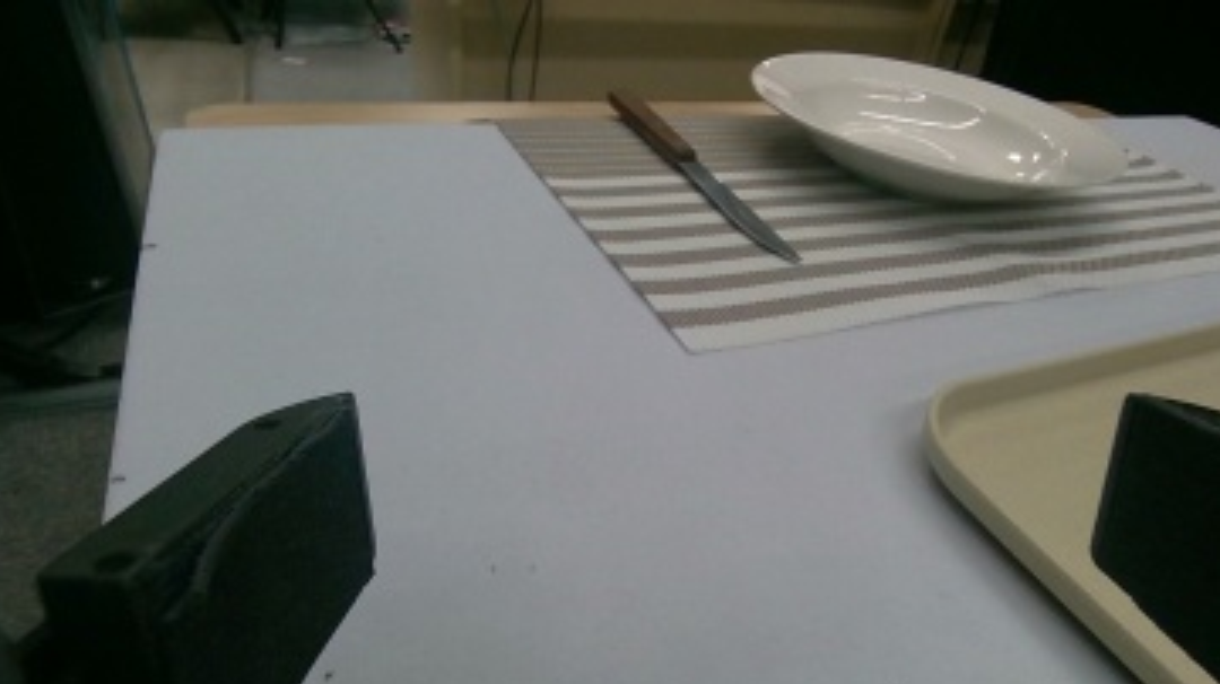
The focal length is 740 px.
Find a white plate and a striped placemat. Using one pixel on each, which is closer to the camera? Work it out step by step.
White plate: pixel (947, 137), depth ≈ 47.0 cm
Striped placemat: pixel (906, 259), depth ≈ 34.2 cm
Depths: 34.2 < 47.0
Answer: striped placemat
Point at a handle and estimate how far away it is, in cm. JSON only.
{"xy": [652, 126], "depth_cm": 41.2}
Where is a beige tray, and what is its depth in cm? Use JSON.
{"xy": [1021, 428], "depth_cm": 24.2}
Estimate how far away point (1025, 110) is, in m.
0.470
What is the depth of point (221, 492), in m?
0.065
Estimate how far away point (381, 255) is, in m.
0.279
